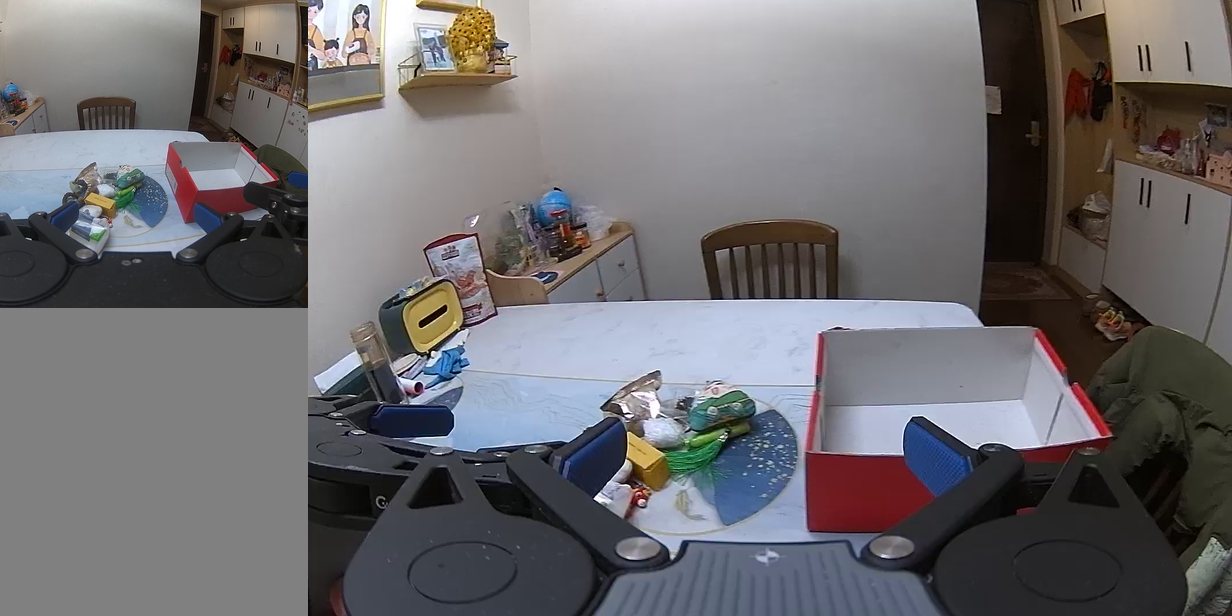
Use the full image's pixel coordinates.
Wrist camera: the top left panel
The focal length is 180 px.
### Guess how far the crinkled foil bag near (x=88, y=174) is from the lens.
44.5 centimetres

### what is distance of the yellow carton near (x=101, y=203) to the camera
38.2 centimetres

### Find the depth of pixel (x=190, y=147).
53.2 centimetres

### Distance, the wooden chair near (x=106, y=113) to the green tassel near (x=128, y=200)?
104.5 centimetres

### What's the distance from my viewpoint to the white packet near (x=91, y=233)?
28.8 centimetres

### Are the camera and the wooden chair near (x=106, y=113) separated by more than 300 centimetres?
no

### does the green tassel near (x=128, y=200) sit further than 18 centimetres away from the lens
yes

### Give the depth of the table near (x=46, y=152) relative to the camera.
60.2 centimetres

